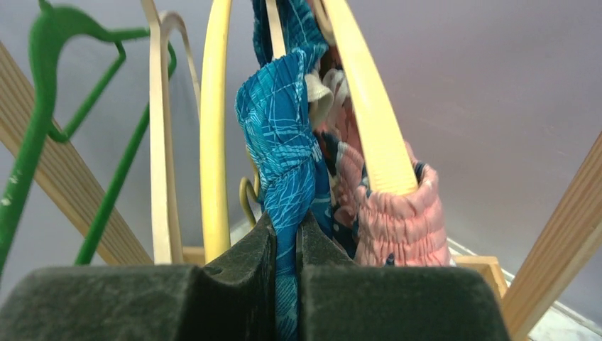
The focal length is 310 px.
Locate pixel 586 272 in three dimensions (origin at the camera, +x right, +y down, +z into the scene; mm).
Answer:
(412, 145, 442)

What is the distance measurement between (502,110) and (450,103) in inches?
2.72

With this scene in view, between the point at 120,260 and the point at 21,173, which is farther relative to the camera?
the point at 120,260

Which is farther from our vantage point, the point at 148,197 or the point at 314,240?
the point at 148,197

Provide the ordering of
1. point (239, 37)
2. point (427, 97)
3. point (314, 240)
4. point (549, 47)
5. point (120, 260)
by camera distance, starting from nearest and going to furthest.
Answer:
1. point (314, 240)
2. point (549, 47)
3. point (120, 260)
4. point (427, 97)
5. point (239, 37)

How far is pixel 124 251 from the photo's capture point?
0.40 m

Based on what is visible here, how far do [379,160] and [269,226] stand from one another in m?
0.05

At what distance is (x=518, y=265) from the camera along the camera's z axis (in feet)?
1.70

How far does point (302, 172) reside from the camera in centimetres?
11.9

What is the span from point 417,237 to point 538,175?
41.0 centimetres

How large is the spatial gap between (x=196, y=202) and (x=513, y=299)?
551mm

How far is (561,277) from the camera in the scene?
12.21 inches

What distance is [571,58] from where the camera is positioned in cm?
32.2

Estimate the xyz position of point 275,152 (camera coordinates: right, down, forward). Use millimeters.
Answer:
(-11, -8, 119)

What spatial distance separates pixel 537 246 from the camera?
340mm

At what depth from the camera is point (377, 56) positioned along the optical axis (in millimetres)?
493

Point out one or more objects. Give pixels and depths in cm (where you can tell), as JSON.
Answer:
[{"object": "bunched teal waistband", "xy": [285, 142], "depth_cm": 11.9}, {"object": "yellow hanger", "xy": [370, 107]}]

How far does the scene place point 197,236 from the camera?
0.67 metres
